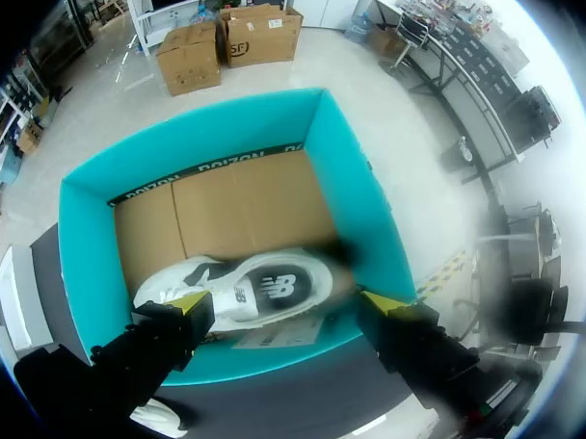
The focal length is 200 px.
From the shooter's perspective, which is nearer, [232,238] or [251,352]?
[251,352]

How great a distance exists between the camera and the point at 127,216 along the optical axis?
0.288 meters

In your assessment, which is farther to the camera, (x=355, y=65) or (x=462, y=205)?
(x=355, y=65)

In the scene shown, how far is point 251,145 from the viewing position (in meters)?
0.308

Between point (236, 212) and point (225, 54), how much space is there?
181.3cm

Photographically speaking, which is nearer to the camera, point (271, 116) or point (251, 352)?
point (251, 352)

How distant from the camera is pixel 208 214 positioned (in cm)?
32.0

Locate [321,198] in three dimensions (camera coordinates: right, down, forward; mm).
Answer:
(50, -36, 353)

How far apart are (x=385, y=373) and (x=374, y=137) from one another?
4.955 feet

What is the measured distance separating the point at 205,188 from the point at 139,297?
8.49 inches

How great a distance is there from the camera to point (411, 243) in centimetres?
125.1

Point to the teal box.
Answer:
(93,267)

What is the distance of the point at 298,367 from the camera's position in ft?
0.938

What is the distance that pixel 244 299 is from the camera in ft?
0.722

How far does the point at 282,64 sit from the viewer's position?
4.720 ft

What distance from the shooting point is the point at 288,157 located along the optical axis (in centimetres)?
36.0

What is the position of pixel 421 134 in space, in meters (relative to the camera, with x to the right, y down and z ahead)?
(1.215, -0.803, 1.516)

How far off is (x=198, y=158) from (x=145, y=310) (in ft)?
0.909
